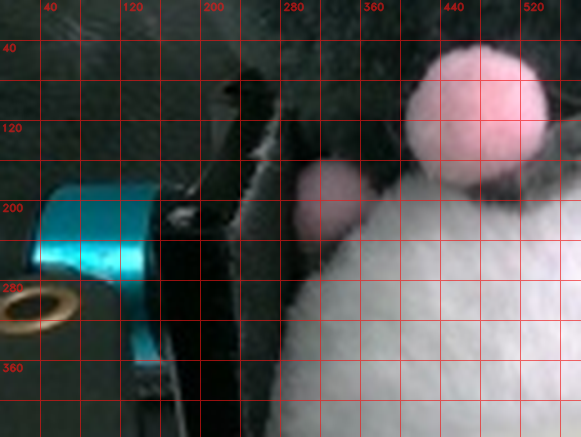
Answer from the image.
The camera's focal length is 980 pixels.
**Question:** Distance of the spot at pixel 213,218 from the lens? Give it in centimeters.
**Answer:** 8.8

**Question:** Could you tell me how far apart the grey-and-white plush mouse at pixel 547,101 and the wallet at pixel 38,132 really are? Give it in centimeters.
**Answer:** 15.1

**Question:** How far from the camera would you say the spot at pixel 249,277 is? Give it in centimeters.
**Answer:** 8.9

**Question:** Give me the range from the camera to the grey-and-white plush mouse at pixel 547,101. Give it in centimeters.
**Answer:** 8.9

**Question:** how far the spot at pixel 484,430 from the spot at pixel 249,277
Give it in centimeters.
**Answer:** 2.5

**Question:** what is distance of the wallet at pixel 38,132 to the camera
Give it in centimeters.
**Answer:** 21.9

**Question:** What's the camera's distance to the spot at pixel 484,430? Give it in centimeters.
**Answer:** 7.8

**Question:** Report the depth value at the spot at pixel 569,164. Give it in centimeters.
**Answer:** 8.7

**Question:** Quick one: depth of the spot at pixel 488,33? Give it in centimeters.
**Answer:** 8.9

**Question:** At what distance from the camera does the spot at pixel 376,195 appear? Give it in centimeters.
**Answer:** 10.1

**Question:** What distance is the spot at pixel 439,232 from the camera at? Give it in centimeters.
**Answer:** 8.8

